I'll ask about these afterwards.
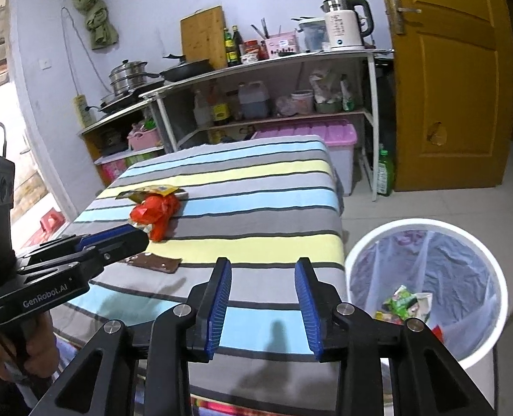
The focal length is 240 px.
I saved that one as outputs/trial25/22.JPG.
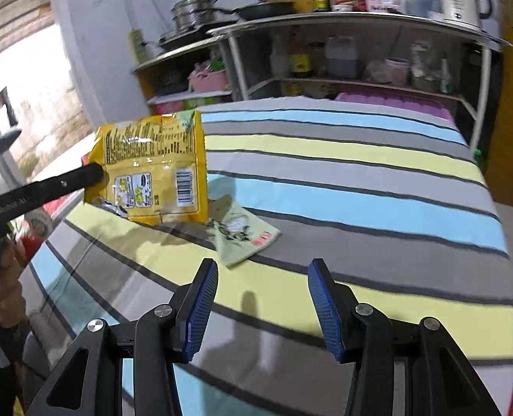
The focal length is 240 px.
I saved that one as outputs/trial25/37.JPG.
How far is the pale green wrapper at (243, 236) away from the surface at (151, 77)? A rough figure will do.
145 centimeters or so.
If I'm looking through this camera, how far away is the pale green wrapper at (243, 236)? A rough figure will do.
It's roughly 21 centimeters from the lens.
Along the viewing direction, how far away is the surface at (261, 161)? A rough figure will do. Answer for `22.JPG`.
49 centimeters.
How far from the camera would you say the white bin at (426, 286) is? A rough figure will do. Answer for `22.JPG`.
About 33 centimeters.
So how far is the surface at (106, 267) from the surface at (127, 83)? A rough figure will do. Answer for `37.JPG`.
Around 134 centimeters, point to point.
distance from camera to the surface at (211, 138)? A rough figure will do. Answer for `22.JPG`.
I'd estimate 147 centimeters.
